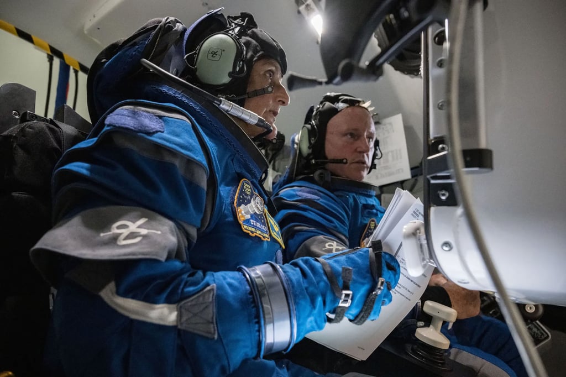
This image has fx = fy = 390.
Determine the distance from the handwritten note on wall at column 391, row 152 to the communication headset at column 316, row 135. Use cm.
35.8 cm

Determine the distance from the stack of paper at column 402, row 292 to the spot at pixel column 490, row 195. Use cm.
29.9 cm

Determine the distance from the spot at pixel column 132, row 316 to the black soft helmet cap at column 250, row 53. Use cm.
51.3 cm

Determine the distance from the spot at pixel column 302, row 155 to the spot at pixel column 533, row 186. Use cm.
74.5 cm

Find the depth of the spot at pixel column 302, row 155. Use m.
1.126 m

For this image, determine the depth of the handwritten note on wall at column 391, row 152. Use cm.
132.4 cm

